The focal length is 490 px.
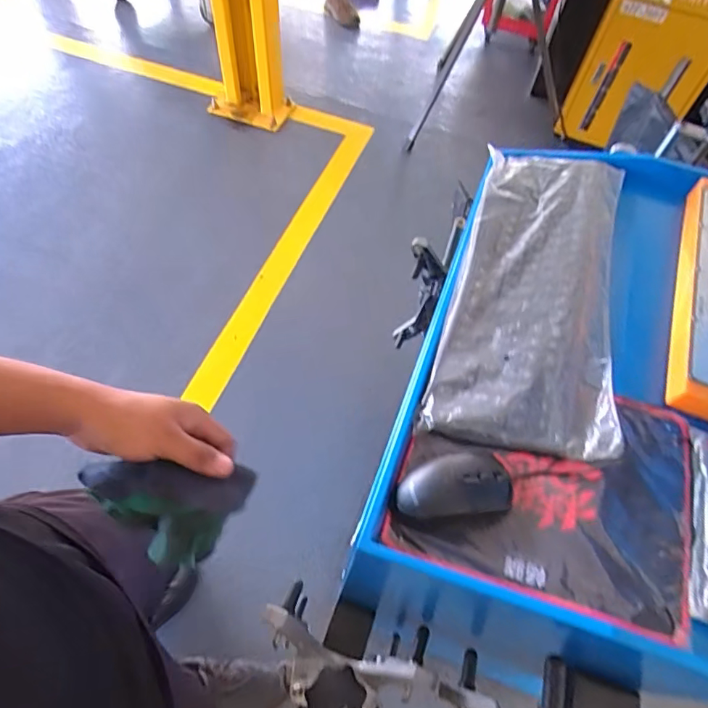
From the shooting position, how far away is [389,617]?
0.953 metres

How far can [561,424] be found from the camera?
0.485m

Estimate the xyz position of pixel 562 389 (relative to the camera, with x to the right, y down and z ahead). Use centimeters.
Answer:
(20.9, 3.6, 49.5)

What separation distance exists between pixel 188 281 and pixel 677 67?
6.357ft

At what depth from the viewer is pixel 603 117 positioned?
2.046 m

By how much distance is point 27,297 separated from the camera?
1736 millimetres

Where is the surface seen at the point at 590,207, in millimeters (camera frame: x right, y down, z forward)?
(304, -189, 634)

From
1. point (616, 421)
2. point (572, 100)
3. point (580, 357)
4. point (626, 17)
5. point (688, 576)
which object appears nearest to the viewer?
point (688, 576)

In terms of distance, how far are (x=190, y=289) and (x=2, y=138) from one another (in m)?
1.165

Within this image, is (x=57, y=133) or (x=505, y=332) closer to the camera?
(x=505, y=332)

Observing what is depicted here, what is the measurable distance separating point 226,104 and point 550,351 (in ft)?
7.143

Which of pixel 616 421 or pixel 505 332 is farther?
pixel 505 332

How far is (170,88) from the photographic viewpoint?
2.381 m

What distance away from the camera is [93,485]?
0.399 meters

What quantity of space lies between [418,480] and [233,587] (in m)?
1.047

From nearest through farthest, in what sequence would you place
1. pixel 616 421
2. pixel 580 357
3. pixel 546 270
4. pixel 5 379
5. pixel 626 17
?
pixel 5 379
pixel 616 421
pixel 580 357
pixel 546 270
pixel 626 17

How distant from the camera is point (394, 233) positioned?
198.2cm

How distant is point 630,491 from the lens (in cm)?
44.8

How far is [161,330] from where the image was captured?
69.80 inches

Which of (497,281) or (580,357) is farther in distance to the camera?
(497,281)

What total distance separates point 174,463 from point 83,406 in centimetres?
8.5

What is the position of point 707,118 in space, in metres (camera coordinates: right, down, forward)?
(0.499, -0.332, 0.697)

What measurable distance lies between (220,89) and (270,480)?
1885 mm
